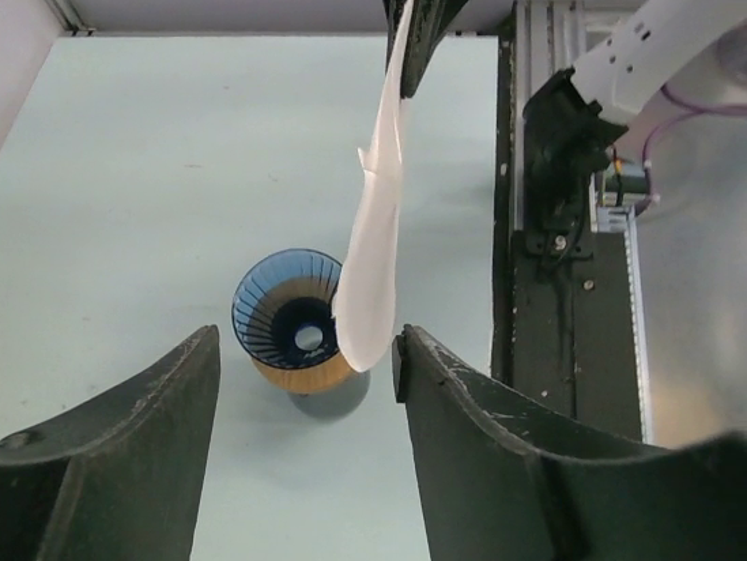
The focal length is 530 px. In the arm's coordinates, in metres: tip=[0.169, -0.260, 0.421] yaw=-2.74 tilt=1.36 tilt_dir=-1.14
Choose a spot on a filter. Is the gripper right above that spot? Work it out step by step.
Filter: pixel (282, 302)
Where the gripper would land: (382, 485)
Gap right in the picture ~ -0.068 m
Gap up in the picture ~ 0.130 m
Picture right, in the arm's axes = (cos(yaw), sin(yaw)) = (cos(-2.74), sin(-2.74)) = (-0.920, -0.391)
Picture up, in the arm's axes = (-sin(yaw), cos(yaw)) = (0.391, -0.920)
Move = gap right * picture right + gap up * picture up = -0.068 * (-0.920, -0.391) + 0.130 * (0.391, -0.920) = (0.113, -0.093) m
Target = tip + move = (0.169, -0.260) + (0.113, -0.093) = (0.282, -0.353) m
Distance to move = sqrt(0.113**2 + (-0.093)**2) = 0.146 m
Lined up (within 0.02 m)? 0.146 >= 0.02, so no
